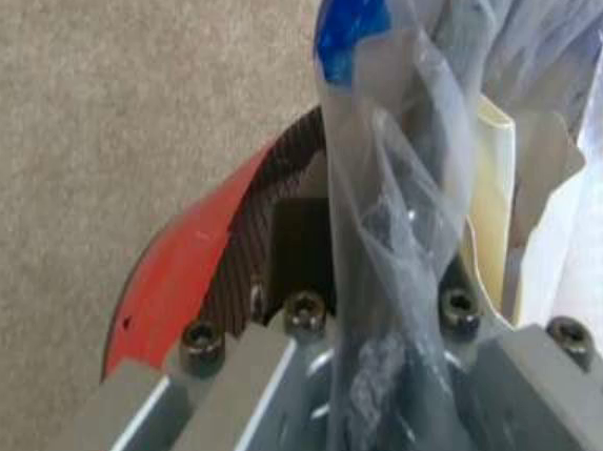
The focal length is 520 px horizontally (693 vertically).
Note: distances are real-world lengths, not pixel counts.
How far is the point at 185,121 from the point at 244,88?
0.07 metres

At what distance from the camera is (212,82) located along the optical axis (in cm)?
51.6

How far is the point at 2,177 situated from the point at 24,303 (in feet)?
0.26

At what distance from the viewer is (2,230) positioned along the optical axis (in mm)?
400

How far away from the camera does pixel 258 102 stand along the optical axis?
53.8 centimetres

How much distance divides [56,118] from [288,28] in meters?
0.26

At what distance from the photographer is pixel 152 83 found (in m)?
0.48

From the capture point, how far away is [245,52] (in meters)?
0.54

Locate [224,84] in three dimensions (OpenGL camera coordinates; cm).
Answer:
(-7.9, 10.9, -52.3)

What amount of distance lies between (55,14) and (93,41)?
0.04m

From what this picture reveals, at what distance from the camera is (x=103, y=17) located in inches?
18.63

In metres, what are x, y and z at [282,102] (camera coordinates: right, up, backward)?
(-0.020, 0.100, -0.553)

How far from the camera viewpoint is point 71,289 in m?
0.42

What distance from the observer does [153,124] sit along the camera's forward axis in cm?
47.7

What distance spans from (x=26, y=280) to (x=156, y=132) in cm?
14.6

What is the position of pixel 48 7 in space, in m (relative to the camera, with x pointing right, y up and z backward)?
(-0.226, 0.146, -0.450)

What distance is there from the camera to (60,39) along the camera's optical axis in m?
0.45
